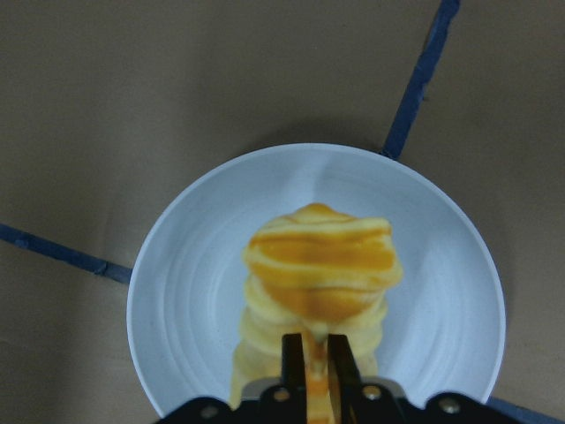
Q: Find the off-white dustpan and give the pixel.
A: I can't spot any off-white dustpan.
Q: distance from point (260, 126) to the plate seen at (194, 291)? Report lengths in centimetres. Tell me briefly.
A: Around 10.2 centimetres.
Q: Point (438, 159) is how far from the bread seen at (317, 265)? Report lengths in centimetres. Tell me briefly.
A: Around 10.8 centimetres.
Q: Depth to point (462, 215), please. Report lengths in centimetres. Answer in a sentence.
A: It's 20.0 centimetres away.
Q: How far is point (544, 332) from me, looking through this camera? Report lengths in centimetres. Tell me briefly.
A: Somewhere near 23.2 centimetres.
